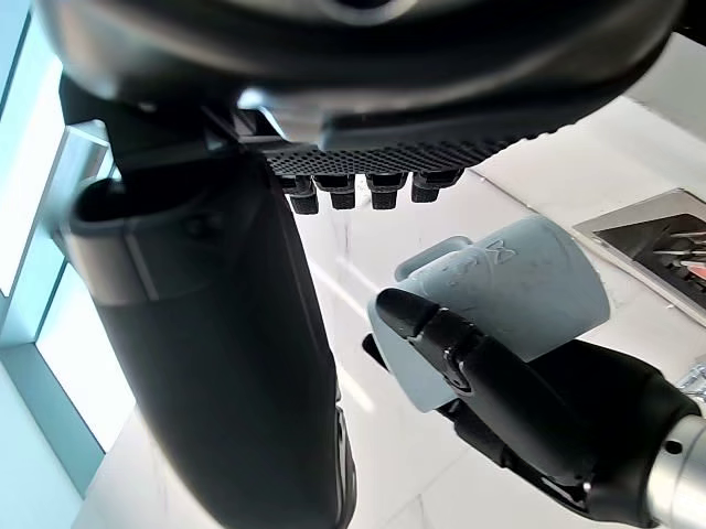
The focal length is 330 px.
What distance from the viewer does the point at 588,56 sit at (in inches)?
1.84

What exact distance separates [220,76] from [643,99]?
24.6 cm

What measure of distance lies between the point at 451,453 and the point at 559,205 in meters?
0.512

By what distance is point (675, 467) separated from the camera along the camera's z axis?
0.394ft

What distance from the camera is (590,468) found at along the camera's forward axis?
132mm

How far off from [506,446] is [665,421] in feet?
0.234

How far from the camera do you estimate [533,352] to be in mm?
168

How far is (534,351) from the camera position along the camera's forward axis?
16.8 centimetres

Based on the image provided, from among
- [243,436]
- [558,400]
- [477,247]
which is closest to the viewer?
[243,436]

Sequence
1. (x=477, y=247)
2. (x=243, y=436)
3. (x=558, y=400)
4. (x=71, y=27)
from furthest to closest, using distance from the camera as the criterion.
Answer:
(x=477, y=247) > (x=558, y=400) > (x=243, y=436) > (x=71, y=27)

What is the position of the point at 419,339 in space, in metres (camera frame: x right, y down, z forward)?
(0.026, 0.030, 0.139)

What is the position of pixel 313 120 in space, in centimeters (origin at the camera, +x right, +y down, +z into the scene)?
(-0.7, -2.4, 5.4)

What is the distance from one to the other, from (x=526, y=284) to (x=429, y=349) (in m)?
0.066

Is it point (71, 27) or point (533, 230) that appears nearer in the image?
point (71, 27)

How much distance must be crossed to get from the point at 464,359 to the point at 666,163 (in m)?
0.240

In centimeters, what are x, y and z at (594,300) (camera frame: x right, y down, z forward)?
(11.4, 1.6, 16.1)

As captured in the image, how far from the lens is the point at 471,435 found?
0.196 m

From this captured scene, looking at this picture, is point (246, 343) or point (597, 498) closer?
point (246, 343)

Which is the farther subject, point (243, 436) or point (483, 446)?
point (483, 446)

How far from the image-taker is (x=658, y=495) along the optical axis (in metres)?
0.121

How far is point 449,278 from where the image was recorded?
17.6 centimetres

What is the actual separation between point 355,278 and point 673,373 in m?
0.660

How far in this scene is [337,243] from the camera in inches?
34.98
